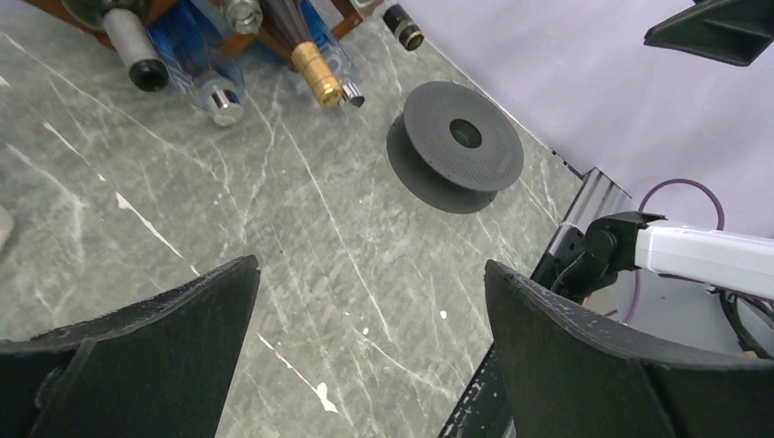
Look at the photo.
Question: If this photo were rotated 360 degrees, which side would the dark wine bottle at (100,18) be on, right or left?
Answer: left

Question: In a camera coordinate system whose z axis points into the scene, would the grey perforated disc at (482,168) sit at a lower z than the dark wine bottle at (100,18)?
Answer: no

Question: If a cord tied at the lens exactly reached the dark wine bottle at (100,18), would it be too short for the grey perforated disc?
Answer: yes

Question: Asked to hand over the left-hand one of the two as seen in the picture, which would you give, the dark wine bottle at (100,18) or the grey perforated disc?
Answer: the dark wine bottle

